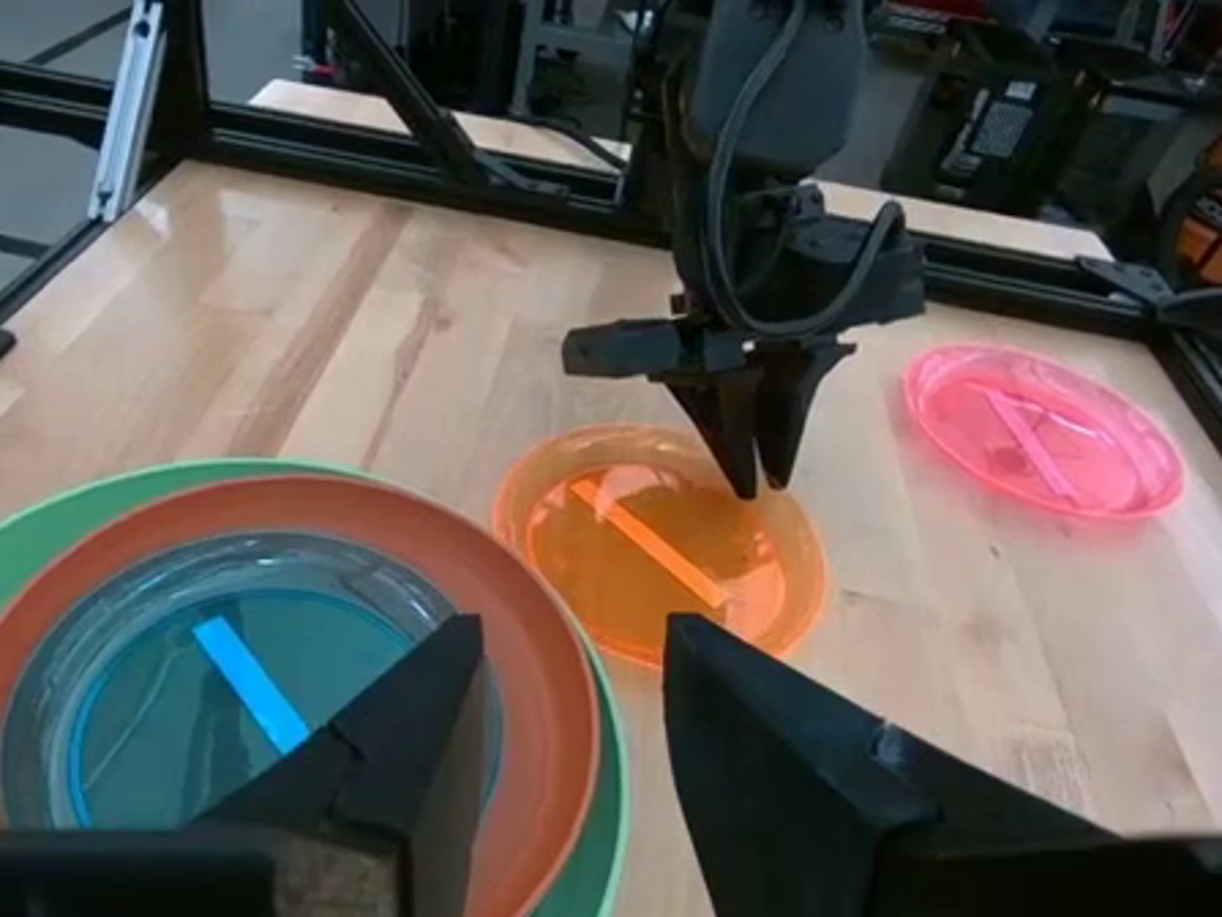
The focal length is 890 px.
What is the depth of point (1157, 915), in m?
0.037
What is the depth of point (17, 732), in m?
0.266
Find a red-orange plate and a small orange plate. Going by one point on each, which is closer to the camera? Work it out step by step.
Red-orange plate: at (366, 514), depth ≈ 34.3 cm
Small orange plate: at (623, 517), depth ≈ 43.6 cm
Depths: 34.3 < 43.6
Closer: red-orange plate
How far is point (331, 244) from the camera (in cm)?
60.3
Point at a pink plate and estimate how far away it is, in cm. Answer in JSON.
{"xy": [1029, 424], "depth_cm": 53.4}
